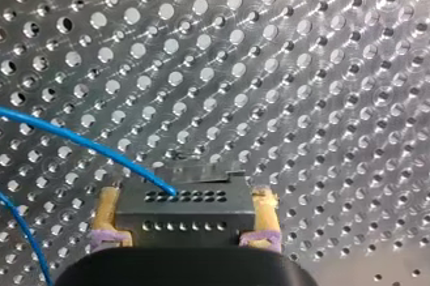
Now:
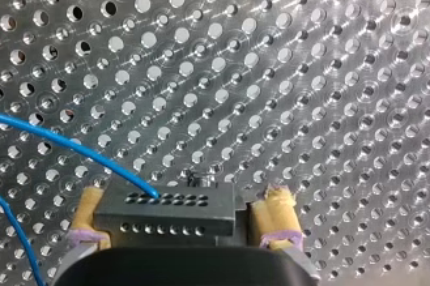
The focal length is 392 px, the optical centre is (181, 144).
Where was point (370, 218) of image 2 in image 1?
[355, 198]
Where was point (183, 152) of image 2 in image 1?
[168, 132]
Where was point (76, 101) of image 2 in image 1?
[59, 79]
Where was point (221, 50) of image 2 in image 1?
[206, 26]
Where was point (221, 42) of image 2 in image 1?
[206, 18]
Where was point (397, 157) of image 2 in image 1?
[383, 136]
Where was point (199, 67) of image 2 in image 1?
[184, 44]
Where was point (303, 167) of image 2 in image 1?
[289, 147]
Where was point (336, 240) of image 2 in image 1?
[321, 221]
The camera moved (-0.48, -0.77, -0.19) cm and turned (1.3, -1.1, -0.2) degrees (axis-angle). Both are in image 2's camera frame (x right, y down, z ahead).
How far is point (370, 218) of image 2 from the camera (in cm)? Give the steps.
In image 1: (355, 198)
Lens distortion: small
Without the rotation = (355, 198) rotated by (-1.3, 1.1, 0.2) degrees = (364, 208)
Disparity in y = 208 − 218 = -10 px
Pixels from centre = 208 − 144 = 64 px
Depth = (focal length × move down − pixels from centre × move ahead) ÷ disparity = (392 × (-0.77) − 64 × (-0.19)) ÷ (-10) = (-301.84 − (-12.16)) ÷ (-10) = -289.68 ÷ (-10) = 29.0 cm
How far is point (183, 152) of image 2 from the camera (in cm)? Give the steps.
In image 1: (168, 132)
Lens distortion: small
Without the rotation = (168, 132) rotated by (-1.3, 1.1, 0.2) degrees = (176, 141)
Disparity in y = 141 − 152 = -11 px
Pixels from centre = 141 − 144 = -3 px
Depth = (focal length × move down − pixels from centre × move ahead) ÷ disparity = (392 × (-0.77) − (-3) × (-0.19)) ÷ (-11) = (-301.84 − 0.57) ÷ (-11) = -302.41 ÷ (-11) = 27.5 cm
